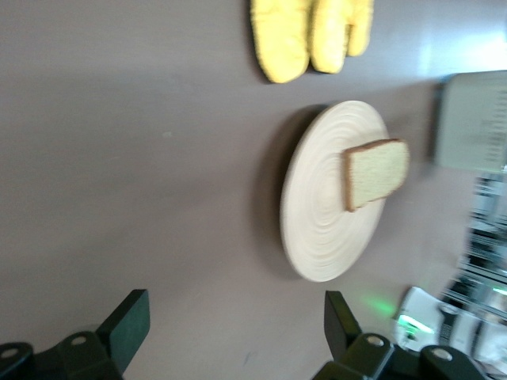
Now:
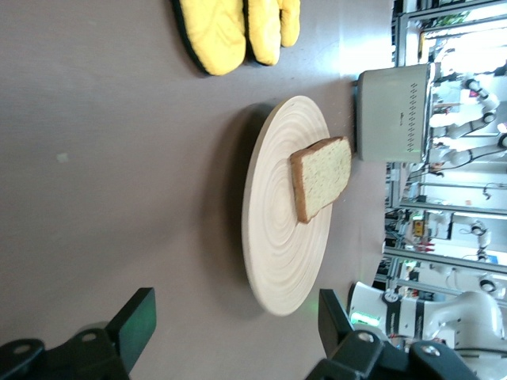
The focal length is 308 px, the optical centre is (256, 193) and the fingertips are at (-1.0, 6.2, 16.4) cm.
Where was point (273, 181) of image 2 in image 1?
[322, 170]
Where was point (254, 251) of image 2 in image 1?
[292, 223]
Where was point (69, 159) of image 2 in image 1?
[170, 136]
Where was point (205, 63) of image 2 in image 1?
[267, 74]
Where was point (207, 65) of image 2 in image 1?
[269, 76]
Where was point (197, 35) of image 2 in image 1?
[263, 54]
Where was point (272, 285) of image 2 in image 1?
[307, 255]
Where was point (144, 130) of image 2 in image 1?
[219, 121]
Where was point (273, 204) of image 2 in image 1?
[319, 189]
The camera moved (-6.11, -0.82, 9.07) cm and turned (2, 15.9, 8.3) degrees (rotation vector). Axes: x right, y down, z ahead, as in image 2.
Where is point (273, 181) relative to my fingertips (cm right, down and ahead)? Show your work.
Match in image 1: (322, 170)
Lens distortion: small
Without the rotation = (322, 170) rotated by (-2, -15.9, -8.3) degrees = (233, 178)
Shift in x = 233 - 273 = -40 px
Pixels from centre = 233 - 256 = -23 px
Depth = (focal length · move right - pixels from centre · move ahead) / shift = (308 · (-6.11) - (-23) · 9.07) / (-40) = (-1881.88 - (-208.61)) / (-40) = -1673.27 / (-40) = 41.8 cm
Right of the camera = (x - centre x) · depth / focal length = (273 - 256) · 41.8 / 308 = 2.3 cm
Down from the camera = (y - centre y) · depth / focal length = (181 - 193) · 41.8 / 308 = -1.6 cm
Offset = (right, down, depth) - fingertips = (2.3, -1.6, 41.8) - (-1.0, 6.2, 16.4) = (3.3, -7.8, 25.4) cm
Between the fingers? no
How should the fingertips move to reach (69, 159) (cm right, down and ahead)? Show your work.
Match in image 1: (170, 136)
Lens distortion: small
Without the rotation = (170, 136) rotated by (-2, -15.9, -8.3) degrees = (60, 162)
Shift in x = 60 - 69 = -9 px, too small to triangulate
Estimated depth ≈ 19.8 cm
Right of the camera = (x - centre x) · depth / focal length = (69 - 256) · 19.8 / 308 = -12.0 cm
Down from the camera = (y - centre y) · depth / focal length = (159 - 193) · 19.8 / 308 = -2.2 cm
Offset = (right, down, depth) - fingertips = (-12.0, -2.2, 19.8) - (-1.0, 6.2, 16.4) = (-11.0, -8.4, 3.4) cm
Between the fingers? no
